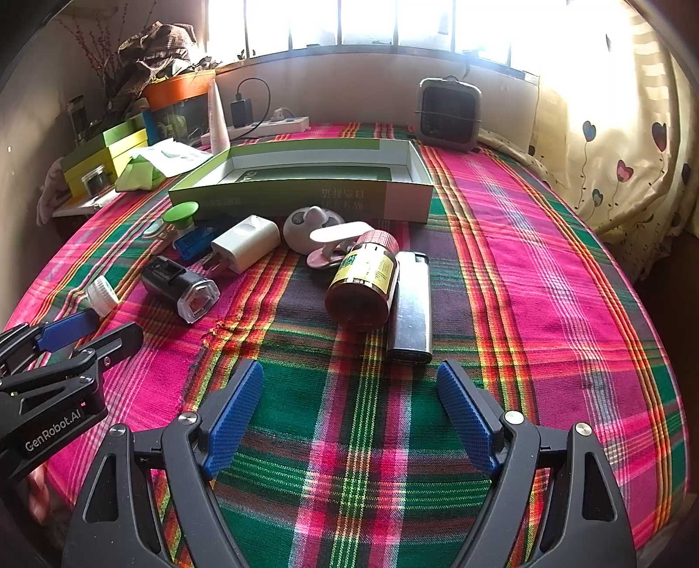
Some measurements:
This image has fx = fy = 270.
range to the spot at pixel (x=141, y=428) (millimetres) = 93
depth reading for the spot at pixel (x=504, y=128) (millimetres) = 488
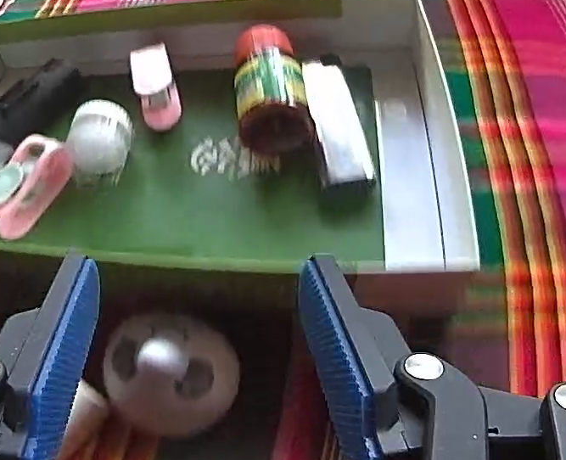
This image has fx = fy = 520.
range to the spot at pixel (x=430, y=15) (millimetres) = 274
depth reading for the spot at pixel (x=327, y=303) (millimetres) = 105
